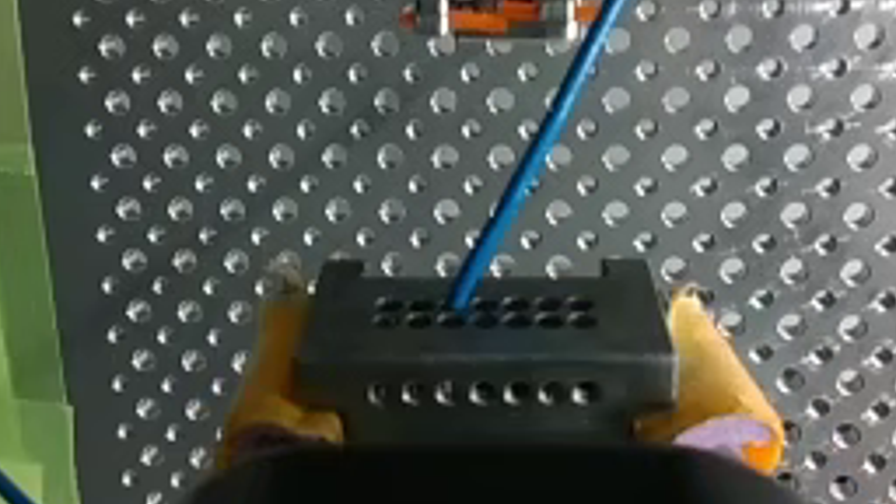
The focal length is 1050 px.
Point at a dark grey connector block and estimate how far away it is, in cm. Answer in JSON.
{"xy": [484, 348], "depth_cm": 11.6}
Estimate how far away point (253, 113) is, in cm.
37.7
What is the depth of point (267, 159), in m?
0.38
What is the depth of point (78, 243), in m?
0.40
